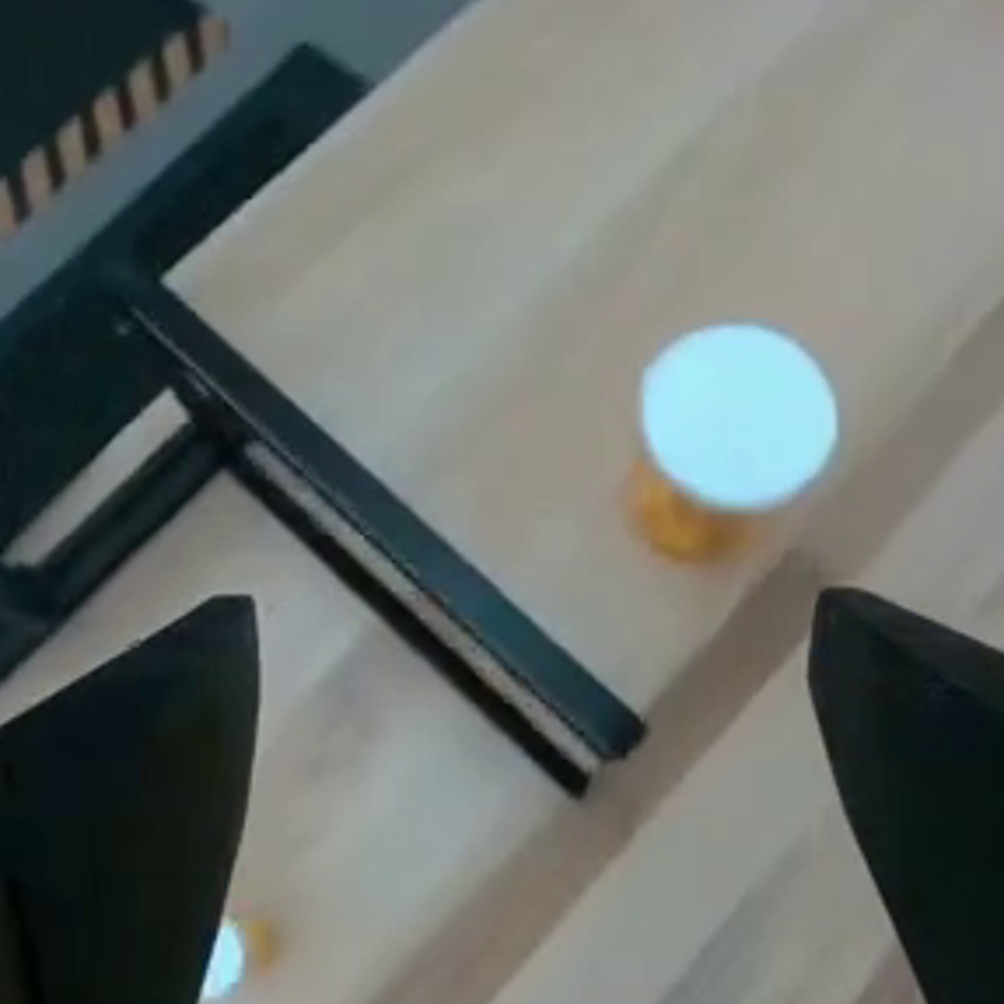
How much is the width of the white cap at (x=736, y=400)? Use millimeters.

About 44 mm, judging by the image.

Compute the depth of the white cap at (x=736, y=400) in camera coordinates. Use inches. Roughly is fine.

It's about 10 in away.

